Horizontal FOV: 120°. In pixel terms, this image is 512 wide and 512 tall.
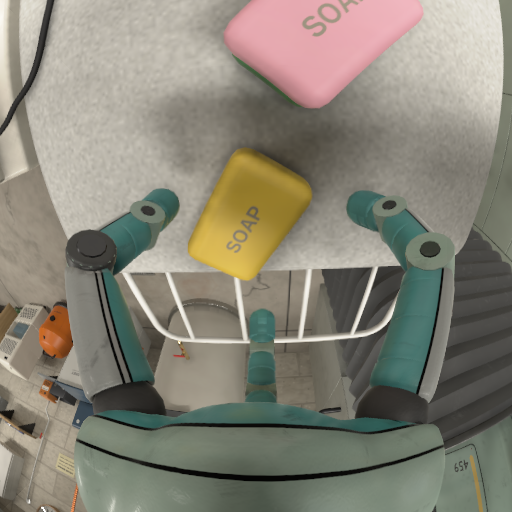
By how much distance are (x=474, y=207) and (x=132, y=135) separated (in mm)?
268

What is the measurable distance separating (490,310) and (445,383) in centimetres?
17.0

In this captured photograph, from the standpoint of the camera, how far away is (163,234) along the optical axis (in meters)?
0.173

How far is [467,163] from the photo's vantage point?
0.126 metres

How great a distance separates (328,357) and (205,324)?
71.0cm

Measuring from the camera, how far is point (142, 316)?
1637 millimetres

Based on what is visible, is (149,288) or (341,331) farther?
(149,288)

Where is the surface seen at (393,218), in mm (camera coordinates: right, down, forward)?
(54, -15, 85)

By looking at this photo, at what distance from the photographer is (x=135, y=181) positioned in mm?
147

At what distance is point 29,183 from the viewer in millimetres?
986

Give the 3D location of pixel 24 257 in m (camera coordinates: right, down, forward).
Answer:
(-1.872, 0.012, 1.339)

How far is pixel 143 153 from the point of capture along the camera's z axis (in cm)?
13.6

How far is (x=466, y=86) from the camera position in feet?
0.303

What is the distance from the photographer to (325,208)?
158 mm

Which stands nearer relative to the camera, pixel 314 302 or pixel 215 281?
pixel 215 281

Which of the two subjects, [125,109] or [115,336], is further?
[125,109]

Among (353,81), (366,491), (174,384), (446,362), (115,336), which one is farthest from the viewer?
(174,384)

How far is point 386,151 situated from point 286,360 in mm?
1885

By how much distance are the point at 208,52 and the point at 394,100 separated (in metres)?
0.112

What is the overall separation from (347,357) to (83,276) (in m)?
0.520

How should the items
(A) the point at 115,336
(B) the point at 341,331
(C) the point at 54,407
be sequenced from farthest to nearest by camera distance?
(C) the point at 54,407 > (B) the point at 341,331 > (A) the point at 115,336

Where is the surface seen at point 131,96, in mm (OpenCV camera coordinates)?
(-76, -97, 112)

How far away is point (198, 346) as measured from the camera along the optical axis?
1229 millimetres
